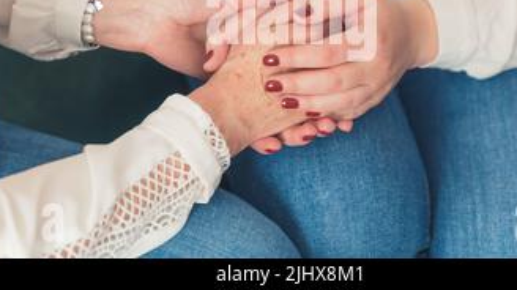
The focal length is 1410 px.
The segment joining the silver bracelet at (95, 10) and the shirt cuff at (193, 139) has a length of 17 cm.
